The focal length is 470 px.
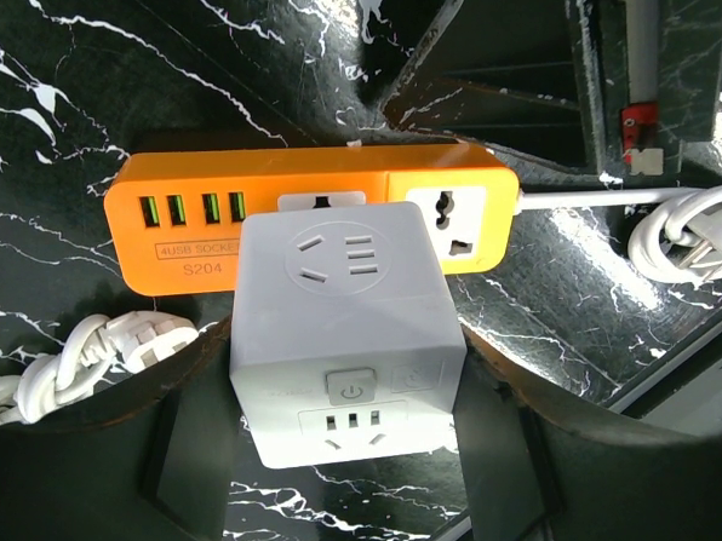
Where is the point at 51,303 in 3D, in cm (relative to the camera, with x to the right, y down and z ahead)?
(-14.2, 1.5, 21.4)

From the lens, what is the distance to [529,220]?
239 millimetres

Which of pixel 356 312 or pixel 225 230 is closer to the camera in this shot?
pixel 356 312

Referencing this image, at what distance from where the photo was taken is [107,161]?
0.187 m

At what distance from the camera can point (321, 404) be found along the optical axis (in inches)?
4.90

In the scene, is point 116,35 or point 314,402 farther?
point 116,35

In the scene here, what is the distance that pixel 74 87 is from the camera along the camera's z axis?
0.171 metres

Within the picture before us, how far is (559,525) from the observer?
2.76 inches

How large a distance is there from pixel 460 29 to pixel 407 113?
0.042m

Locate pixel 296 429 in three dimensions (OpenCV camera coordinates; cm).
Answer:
(-1.8, 4.4, 13.0)

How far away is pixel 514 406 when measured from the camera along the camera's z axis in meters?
0.087

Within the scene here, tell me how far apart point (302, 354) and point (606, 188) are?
194mm

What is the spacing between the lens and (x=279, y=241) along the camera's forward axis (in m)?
0.142

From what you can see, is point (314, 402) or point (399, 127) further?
point (399, 127)

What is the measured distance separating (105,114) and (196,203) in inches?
2.06

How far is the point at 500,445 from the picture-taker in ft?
0.311

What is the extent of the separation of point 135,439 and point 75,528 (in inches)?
0.50

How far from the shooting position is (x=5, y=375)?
0.752ft

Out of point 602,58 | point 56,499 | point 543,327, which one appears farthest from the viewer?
point 543,327

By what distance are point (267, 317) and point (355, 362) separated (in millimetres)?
25

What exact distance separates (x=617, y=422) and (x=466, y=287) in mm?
184

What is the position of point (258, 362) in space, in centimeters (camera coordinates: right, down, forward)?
(-2.4, 2.2, 11.2)

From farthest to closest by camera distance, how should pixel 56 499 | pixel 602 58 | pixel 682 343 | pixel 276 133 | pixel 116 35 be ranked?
pixel 682 343
pixel 276 133
pixel 116 35
pixel 602 58
pixel 56 499
